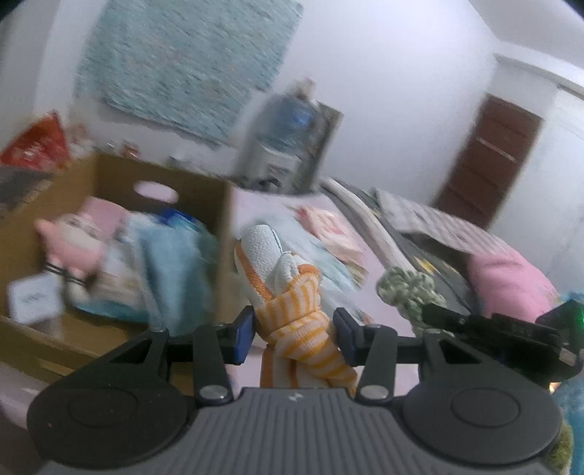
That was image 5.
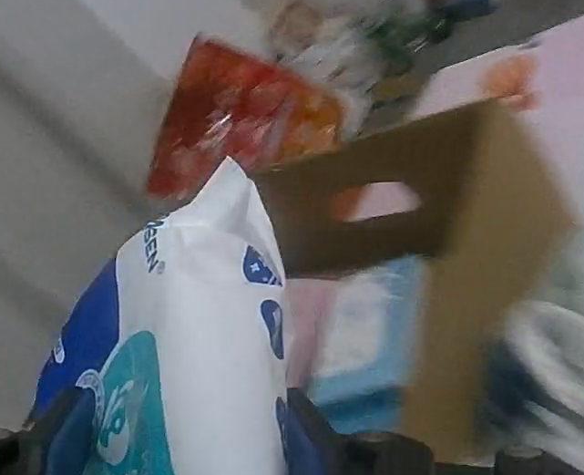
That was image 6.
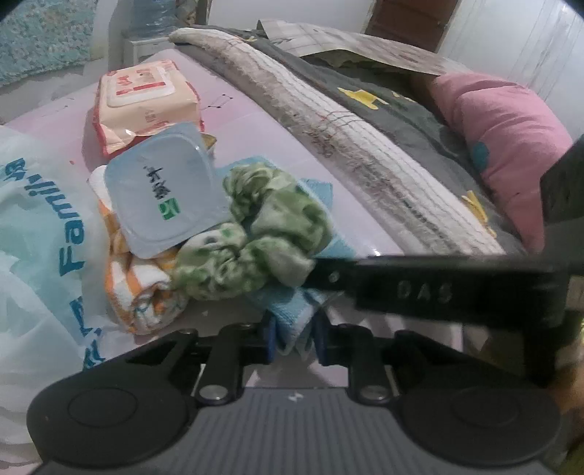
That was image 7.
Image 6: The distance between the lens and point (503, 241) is 322 millimeters.
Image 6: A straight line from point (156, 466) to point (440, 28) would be 1858 millimeters long.
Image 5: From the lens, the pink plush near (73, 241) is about 257 millimeters away.
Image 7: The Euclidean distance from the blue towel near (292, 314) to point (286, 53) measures 429 millimeters.
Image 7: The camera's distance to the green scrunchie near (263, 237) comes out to 135 millimeters.
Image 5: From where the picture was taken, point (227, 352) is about 94 millimeters away.
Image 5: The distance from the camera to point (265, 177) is 1801 millimeters.
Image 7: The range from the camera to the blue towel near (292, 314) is 132 millimeters.
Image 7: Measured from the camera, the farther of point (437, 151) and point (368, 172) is point (437, 151).
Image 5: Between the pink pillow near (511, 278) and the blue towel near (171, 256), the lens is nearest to the blue towel.
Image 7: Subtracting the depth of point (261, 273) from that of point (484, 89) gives 199 millimeters.
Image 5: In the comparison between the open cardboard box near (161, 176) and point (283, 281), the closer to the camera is point (283, 281).
